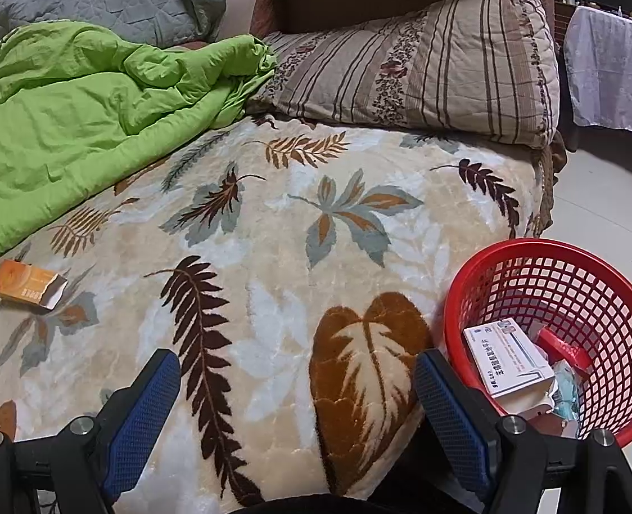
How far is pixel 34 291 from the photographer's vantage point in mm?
291

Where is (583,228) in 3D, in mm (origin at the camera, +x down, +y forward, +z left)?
(-101, 937, -938)

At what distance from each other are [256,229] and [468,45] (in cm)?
45.2

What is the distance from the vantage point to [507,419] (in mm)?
72

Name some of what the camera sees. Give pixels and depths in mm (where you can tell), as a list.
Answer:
- basket [627, 325]
- green quilt [19, 155]: 462 mm
- orange box [28, 284]: 295 mm
- leaf-patterned bed blanket [244, 245]: 336 mm
- striped pillow [420, 65]: 499 mm

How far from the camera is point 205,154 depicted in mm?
563

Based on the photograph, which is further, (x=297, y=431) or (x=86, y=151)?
(x=86, y=151)

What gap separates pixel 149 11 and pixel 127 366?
931 millimetres

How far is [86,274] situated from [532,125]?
0.615 metres

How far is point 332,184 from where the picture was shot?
1.362ft

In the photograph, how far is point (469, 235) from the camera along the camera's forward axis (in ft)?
1.066

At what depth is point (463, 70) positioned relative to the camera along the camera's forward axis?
44.2 cm

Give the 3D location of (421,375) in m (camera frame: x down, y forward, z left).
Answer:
(0.041, 0.110, -0.037)

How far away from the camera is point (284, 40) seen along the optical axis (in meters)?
0.780

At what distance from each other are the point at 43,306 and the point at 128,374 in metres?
0.175

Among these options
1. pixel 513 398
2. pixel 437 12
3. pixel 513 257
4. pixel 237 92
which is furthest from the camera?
pixel 237 92

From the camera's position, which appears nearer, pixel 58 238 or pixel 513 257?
pixel 513 257

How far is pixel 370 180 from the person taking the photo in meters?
0.411
